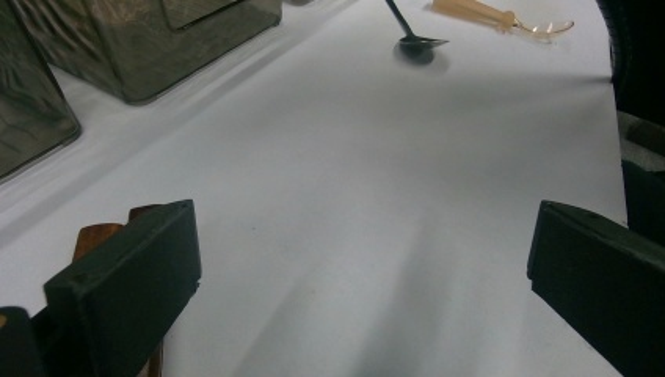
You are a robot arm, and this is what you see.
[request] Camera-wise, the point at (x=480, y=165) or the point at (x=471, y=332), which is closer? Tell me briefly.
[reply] the point at (x=471, y=332)
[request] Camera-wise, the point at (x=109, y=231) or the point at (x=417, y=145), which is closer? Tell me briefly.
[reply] the point at (x=109, y=231)
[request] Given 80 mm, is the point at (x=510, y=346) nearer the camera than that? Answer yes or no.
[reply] no
